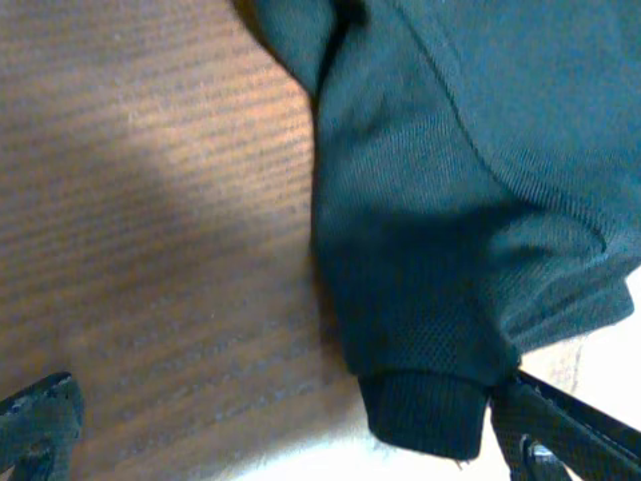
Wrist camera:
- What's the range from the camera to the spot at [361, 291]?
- About 5in.
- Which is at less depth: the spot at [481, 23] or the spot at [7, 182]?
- The spot at [7, 182].
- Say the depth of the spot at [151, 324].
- About 4in.
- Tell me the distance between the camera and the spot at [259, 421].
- About 4in.
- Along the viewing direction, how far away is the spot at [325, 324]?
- About 5in.
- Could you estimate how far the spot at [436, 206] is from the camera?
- About 5in.
